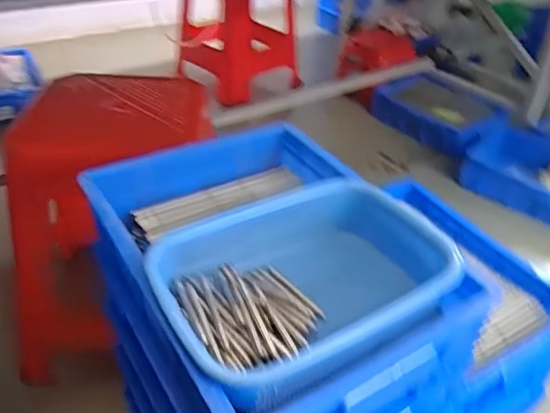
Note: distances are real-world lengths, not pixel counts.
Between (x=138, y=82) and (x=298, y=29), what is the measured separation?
1869 millimetres

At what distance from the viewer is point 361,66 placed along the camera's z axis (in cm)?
205.4

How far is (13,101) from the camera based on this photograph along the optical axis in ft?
5.282

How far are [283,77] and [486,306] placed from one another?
1.586 metres

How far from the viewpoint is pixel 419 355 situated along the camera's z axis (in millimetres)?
479

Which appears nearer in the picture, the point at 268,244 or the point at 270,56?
the point at 268,244

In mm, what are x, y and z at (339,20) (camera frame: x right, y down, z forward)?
(323, -924, 2572)

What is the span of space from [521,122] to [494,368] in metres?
1.249

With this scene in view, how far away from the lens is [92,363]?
100.1 centimetres

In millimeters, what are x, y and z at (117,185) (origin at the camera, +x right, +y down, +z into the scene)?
(-196, -26, 665)

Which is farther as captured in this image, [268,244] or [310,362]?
[268,244]

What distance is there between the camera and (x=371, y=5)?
2.327 metres

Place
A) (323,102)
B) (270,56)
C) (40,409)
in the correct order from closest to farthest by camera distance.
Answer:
1. (40,409)
2. (323,102)
3. (270,56)

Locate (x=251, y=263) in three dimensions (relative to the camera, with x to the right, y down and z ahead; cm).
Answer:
(-2.7, 6.6, 62.1)

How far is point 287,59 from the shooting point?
2011 mm

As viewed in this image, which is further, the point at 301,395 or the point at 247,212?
the point at 247,212

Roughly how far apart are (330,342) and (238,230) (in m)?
0.199

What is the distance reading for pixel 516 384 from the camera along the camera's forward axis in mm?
713

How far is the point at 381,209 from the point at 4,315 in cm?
99.5

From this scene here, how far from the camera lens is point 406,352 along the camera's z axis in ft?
1.539

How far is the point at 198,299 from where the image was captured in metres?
0.528

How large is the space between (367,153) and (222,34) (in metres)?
0.761

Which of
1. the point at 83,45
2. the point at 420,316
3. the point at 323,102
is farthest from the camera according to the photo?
the point at 83,45
